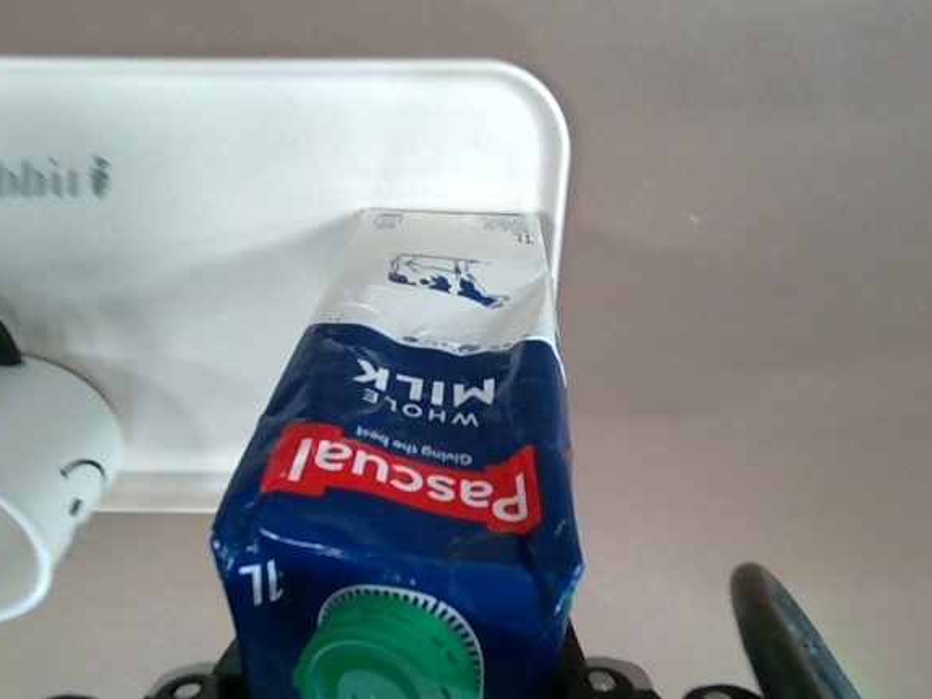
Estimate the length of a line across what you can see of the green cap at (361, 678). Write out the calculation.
True size ≈ 3.0 cm
Endpoints: (293, 675), (482, 685)
Size in pixels = √((482 − 293)² + (685 − 675)²) = 189 px
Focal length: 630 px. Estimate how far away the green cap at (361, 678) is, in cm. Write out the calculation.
Depth = focal length × true size / size in pixels = 630 × 3.0 / 189 = 10.0 cm
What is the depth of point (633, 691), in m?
0.111
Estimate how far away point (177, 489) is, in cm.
34.5
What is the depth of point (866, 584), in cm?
39.8
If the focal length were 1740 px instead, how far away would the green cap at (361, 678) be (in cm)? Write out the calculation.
Depth = focal length × true size / size in pixels = 1740 × 3.0 / 189 = 27.6 cm
